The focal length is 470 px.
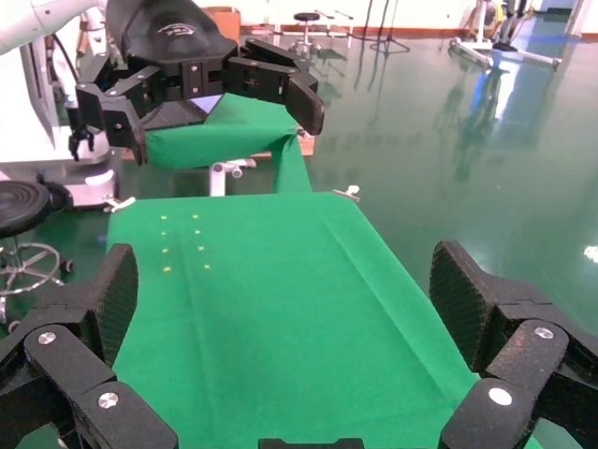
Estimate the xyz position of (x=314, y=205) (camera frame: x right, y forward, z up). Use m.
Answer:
(0.032, 1.110, 0.044)

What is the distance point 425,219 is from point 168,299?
1763mm

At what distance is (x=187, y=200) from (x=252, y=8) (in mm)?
3780

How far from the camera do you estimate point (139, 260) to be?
2.976ft

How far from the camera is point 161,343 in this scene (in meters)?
0.729

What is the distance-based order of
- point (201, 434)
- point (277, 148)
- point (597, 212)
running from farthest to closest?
1. point (597, 212)
2. point (277, 148)
3. point (201, 434)

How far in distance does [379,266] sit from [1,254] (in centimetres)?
142.9

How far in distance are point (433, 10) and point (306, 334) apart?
516.2 centimetres

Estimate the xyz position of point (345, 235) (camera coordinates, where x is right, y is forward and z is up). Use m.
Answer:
(0.095, 1.013, -0.024)

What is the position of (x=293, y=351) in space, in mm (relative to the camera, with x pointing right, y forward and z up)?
(-10, 733, -199)

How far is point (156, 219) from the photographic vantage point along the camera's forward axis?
103.9cm

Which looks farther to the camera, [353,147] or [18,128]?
[353,147]

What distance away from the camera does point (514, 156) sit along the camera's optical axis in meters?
2.998

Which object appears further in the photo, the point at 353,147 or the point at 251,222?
the point at 353,147

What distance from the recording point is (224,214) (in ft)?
3.502

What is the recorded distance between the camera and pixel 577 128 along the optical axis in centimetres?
340.2

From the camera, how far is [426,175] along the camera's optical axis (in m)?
2.744

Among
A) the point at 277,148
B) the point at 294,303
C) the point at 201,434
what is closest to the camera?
the point at 201,434

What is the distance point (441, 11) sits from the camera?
16.806 ft

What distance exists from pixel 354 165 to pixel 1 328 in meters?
2.005

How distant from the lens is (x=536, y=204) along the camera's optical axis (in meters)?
2.518

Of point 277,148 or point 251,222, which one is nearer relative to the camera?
point 251,222

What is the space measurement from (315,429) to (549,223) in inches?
83.62
